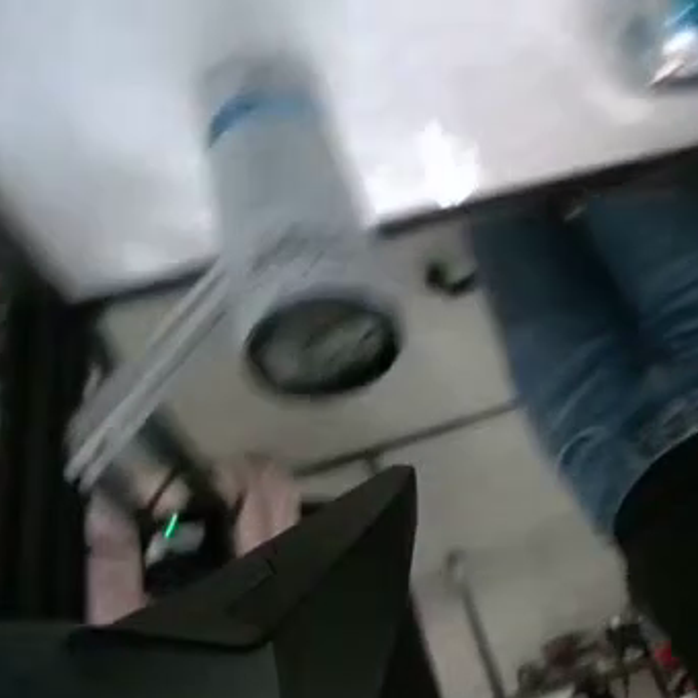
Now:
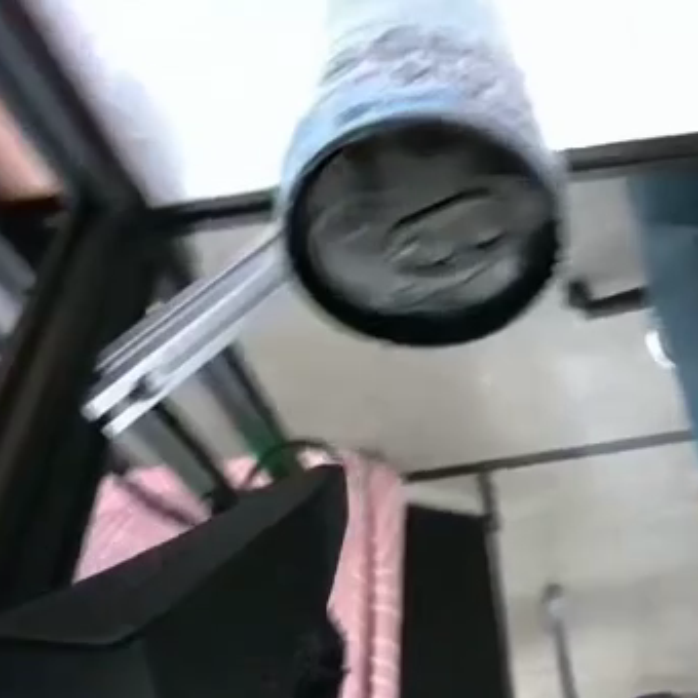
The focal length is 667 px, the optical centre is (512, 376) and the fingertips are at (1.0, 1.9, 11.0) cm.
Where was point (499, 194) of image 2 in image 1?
[361, 317]
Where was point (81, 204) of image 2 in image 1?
[15, 311]
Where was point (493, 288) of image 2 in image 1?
[370, 356]
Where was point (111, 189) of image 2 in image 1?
[38, 295]
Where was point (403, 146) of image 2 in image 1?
[306, 307]
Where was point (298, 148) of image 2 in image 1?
[249, 317]
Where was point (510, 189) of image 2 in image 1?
[368, 313]
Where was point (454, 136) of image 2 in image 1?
[331, 301]
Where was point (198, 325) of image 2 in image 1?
[137, 393]
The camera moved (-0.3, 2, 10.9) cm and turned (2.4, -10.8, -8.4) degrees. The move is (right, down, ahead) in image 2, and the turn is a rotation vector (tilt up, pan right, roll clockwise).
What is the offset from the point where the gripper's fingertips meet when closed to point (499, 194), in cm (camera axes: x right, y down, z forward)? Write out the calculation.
Same point in image 1: (361, 317)
Lens distortion: small
Corrected for the turn = (361, 317) rotated by (-2.4, 10.8, 8.4) degrees = (497, 334)
Parallax in y = 334 - 194 = 140 px
Pixels from centre = 334 - 376 = -42 px
Depth = (focal length · move down - pixels from centre · move ahead) / parallax = (667 · 2 - (-42) · 10.9) / 140 = (1334 - (-457.8)) / 140 = 1791.8 / 140 = 12.8 cm
Right of the camera = (x - centre x) · depth / focal length = (499 - 512) · 12.8 / 667 = -0.2 cm
Down from the camera = (y - centre y) · depth / focal length = (194 - 376) · 12.8 / 667 = -3.5 cm
Offset = (right, down, depth) - fingertips = (-0.2, -3.5, 12.8) - (1.0, 1.9, 11.0) = (-1.2, -5.4, 1.8) cm
Would closing now pinch that exact spot? no
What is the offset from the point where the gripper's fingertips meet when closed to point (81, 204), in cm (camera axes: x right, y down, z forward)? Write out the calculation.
Same point in image 1: (15, 311)
Lens distortion: small
Corrected for the turn = (15, 311) rotated by (-2.4, 10.8, 8.4) degrees = (200, 289)
Parallax in x = 200 - 81 = 119 px
Pixels from centre = 200 - 512 = -312 px
Depth = (focal length · move right - pixels from centre · move ahead) / parallax = (667 · (-0.3) - (-312) · 10.9) / 119 = (-200.1 - (-3400.8)) / 119 = 3200.7 / 119 = 26.9 cm
Right of the camera ≈ -17.6 cm
Down from the camera ≈ -7.0 cm
Offset = (right, down, depth) - fingertips = (-17.6, -7.0, 26.9) - (1.0, 1.9, 11.0) = (-18.6, -8.9, 15.9) cm
Would closing now pinch that exact spot? no
